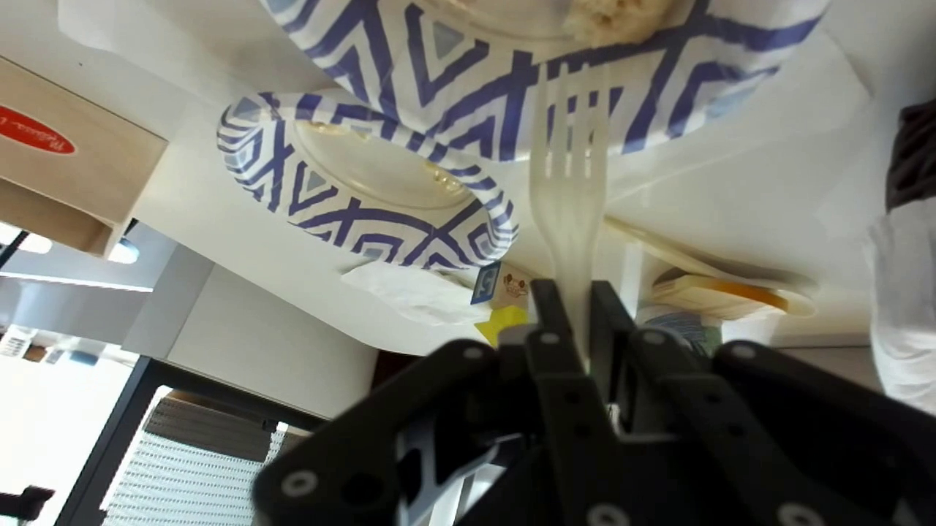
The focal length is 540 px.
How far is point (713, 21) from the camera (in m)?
0.145
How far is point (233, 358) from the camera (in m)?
1.056
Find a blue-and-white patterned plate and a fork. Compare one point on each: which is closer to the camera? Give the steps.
Blue-and-white patterned plate: pixel (404, 220), depth: about 32.8 cm
Fork: pixel (570, 185), depth: about 17.8 cm
Depths: 17.8 < 32.8
Closer: fork
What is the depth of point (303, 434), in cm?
130.5
